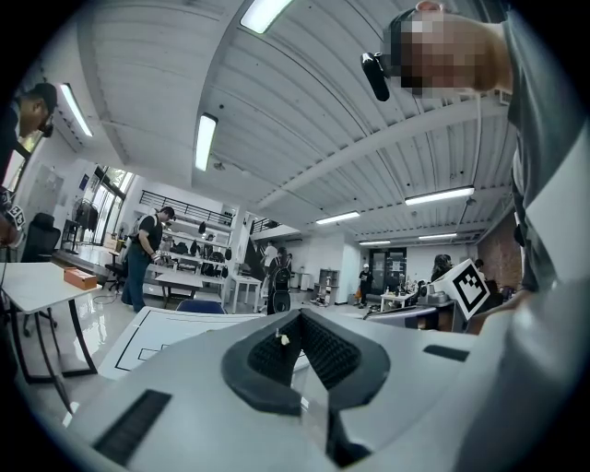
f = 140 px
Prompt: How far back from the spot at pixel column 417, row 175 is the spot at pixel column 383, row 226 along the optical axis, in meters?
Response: ~2.42 m

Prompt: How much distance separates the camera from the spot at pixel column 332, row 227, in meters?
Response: ~4.78 m

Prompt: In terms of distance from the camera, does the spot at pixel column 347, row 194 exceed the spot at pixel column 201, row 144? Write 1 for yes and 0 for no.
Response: 1

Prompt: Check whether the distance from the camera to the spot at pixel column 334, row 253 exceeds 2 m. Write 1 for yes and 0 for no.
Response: 1

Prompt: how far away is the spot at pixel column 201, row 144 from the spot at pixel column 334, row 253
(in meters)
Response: ~4.62 m

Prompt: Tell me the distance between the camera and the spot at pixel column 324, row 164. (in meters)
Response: ~2.00 m

